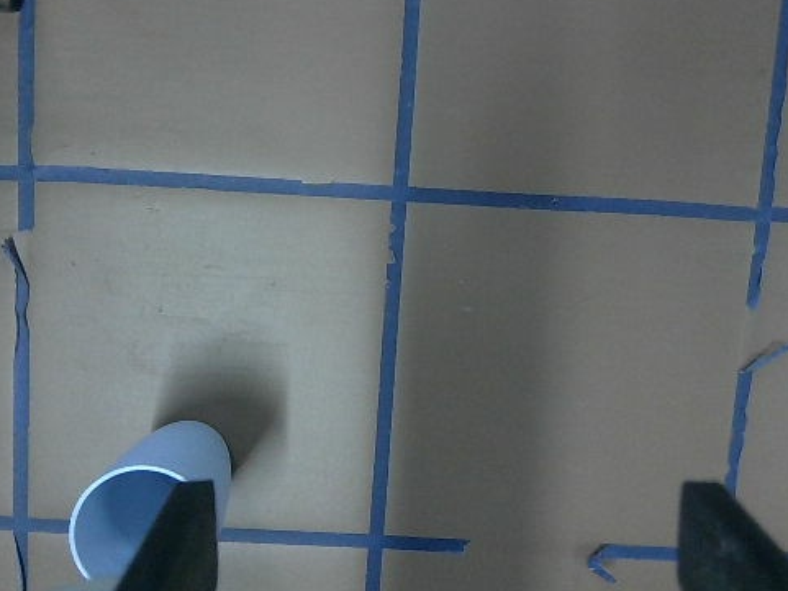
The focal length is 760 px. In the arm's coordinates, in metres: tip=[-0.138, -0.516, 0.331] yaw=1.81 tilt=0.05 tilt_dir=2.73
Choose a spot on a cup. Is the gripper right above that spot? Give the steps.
Cup: at (194, 457)
Where the gripper would land: (390, 277)
Offset right in the image ≈ -0.116 m
Offset up in the image ≈ -0.093 m
Image right, in the arm's axes = (cos(yaw), sin(yaw)) = (cos(1.81), sin(1.81)) = (-0.237, 0.972)
Image up, in the arm's axes = (-sin(yaw), cos(yaw)) = (-0.972, -0.237)
Move = offset right · image right + offset up · image up = -0.116 · (-0.237, 0.972) + (-0.093) · (-0.972, -0.237) = (0.118, -0.091) m
Target = tip + move = (-0.138, -0.516) + (0.118, -0.091) = (-0.020, -0.607) m
Length of the move = √(0.118² + (-0.091)²) = 0.149 m
Lined up (within 0.02 m)? 0.149 ≥ 0.02, so no
